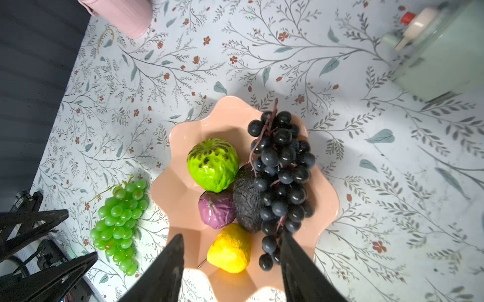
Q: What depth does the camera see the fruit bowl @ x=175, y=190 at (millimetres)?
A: 274 millimetres
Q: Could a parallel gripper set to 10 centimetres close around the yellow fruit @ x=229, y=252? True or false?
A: true
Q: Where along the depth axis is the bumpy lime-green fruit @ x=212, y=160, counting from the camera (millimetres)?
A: 220 millimetres
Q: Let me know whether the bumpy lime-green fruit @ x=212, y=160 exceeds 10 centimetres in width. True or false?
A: false
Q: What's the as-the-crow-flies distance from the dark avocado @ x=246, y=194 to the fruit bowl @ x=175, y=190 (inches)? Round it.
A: 5 inches
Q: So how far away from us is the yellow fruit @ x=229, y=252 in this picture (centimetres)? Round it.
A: 21 centimetres
